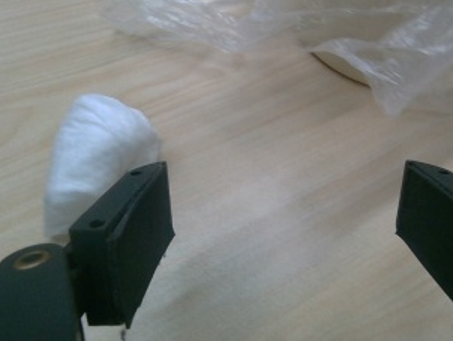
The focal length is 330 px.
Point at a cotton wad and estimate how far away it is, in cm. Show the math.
Pixel: (96, 156)
Edge pixels: (43, 193), (138, 110)
Size in pixels = sqrt((138 - 43)**2 + (193 - 110)**2) = 126 px
Physical size ~ 4.8 cm
Distance = focal length * physical size / size in pixels = 330 * 4.8 / 126 = 12.6 cm
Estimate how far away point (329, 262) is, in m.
0.143
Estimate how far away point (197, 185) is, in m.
0.156
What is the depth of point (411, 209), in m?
0.093
